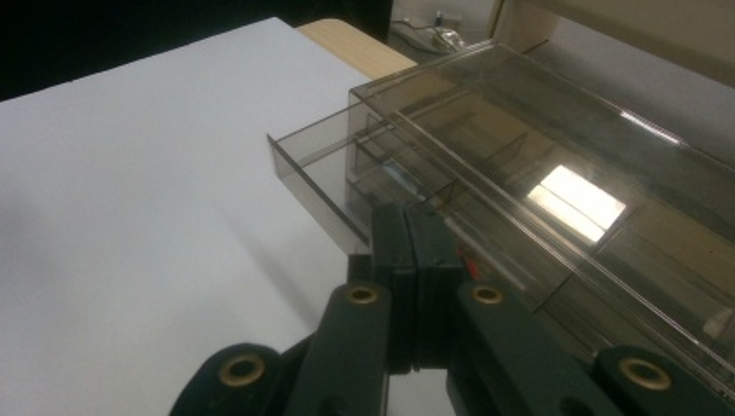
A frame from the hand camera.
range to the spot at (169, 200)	29.5 centimeters
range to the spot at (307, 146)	21.3 centimeters
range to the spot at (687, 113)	154.6 centimeters
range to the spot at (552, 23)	177.1 centimeters
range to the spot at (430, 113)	23.5 centimeters
